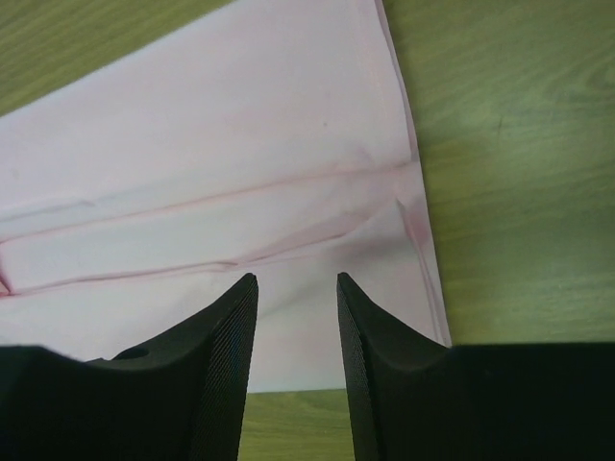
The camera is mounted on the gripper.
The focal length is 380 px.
Which has the larger distance to the camera, the spot at pixel (413, 116) or the spot at pixel (204, 114)?
the spot at pixel (204, 114)

Looking at this photo, what's the depth of the spot at pixel (413, 77)? [centimeters]
19.1 cm

How far does the camera sit from the spot at pixel (538, 322)? [centimeters]
19.0 cm

From the camera, how far is the spot at pixel (535, 48)? [centimeters]
17.1 cm

How far is the spot at pixel (447, 138) from me, looking through this camera? [centimeters]
19.0 cm

what depth is the spot at pixel (395, 87) at
[centimeters]
19.4 cm

